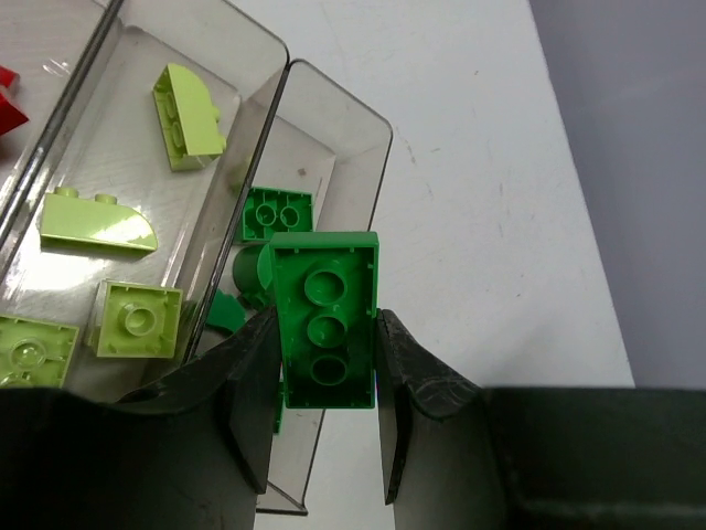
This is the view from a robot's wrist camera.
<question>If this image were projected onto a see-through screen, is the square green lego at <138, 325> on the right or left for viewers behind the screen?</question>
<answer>right</answer>
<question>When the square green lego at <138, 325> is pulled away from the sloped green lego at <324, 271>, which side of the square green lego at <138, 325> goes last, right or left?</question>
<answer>right</answer>
